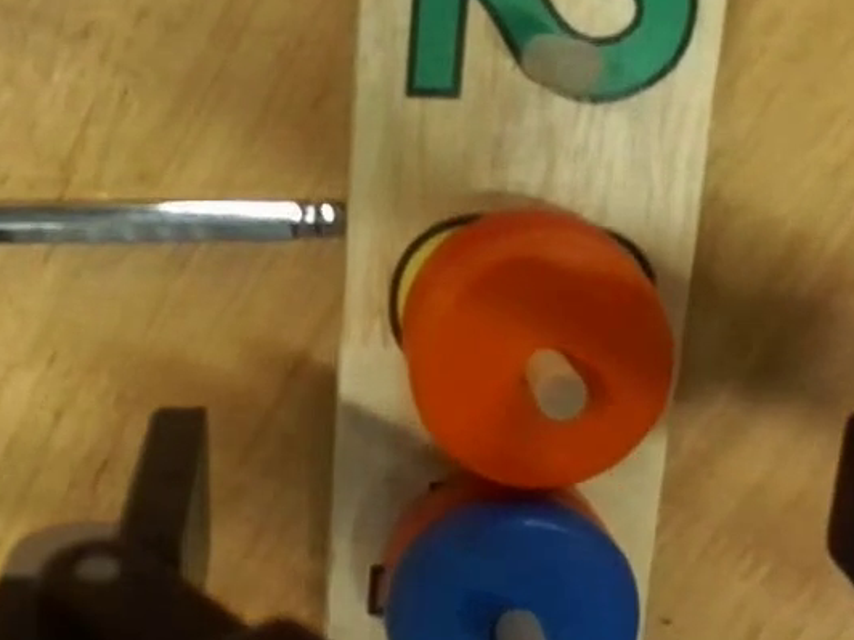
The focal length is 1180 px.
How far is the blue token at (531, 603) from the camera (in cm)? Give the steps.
Real size ≈ 3.8 cm
Opposite edges: (383, 620), (638, 591)
Apparent size = √((638 − 383)² + (620 − 591)²) = 257 px
Distance = focal length × real size / apparent size = 1180 × 3.8 / 257 = 17.4 cm
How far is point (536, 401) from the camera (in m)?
0.161
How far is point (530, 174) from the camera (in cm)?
17.6
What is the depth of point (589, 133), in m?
0.175
